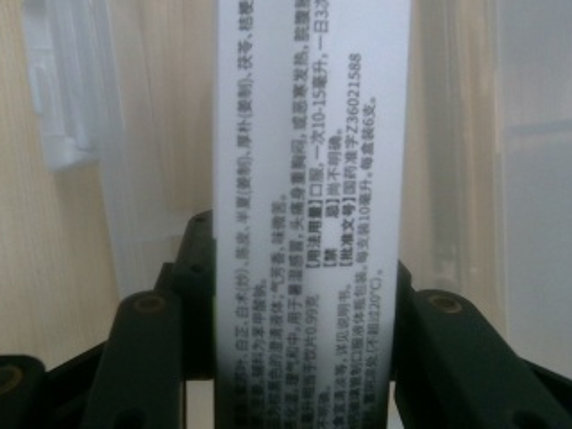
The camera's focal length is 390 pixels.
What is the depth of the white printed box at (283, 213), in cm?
6.7
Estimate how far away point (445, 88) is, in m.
0.232
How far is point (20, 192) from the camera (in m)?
0.217
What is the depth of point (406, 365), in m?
0.073
